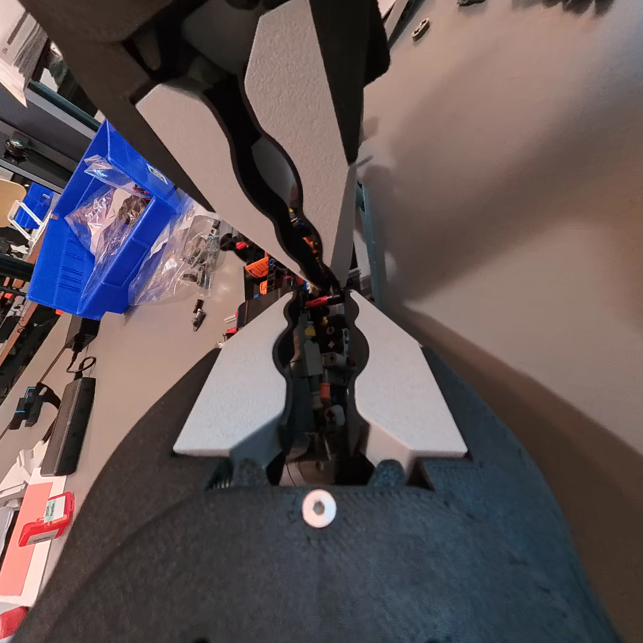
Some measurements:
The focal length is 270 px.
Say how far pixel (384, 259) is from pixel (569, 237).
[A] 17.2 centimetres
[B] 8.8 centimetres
B
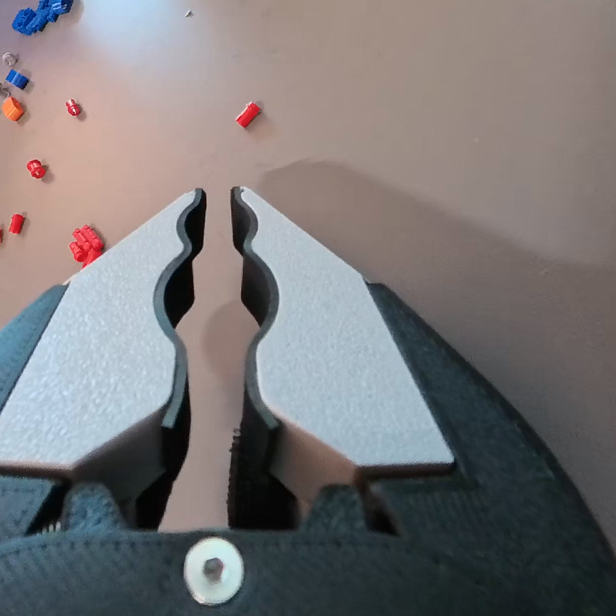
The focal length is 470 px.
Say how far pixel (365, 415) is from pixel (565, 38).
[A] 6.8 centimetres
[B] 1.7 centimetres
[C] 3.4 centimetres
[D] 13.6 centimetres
D
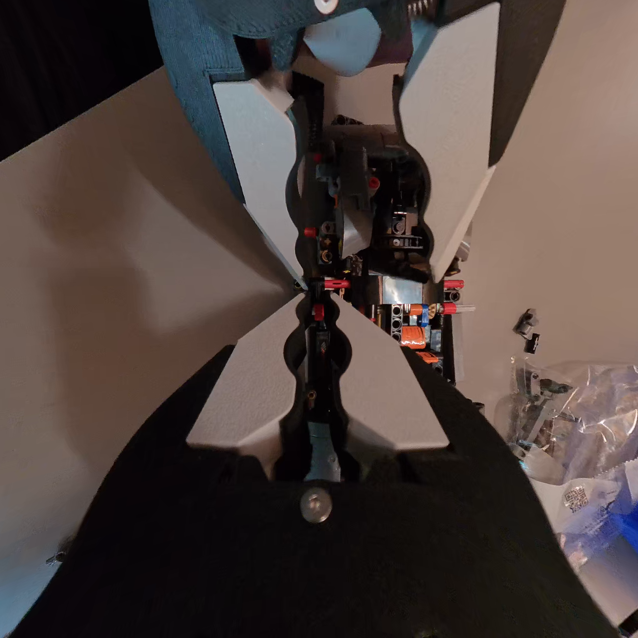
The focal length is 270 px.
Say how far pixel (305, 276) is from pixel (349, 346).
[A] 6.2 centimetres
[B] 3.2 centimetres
A
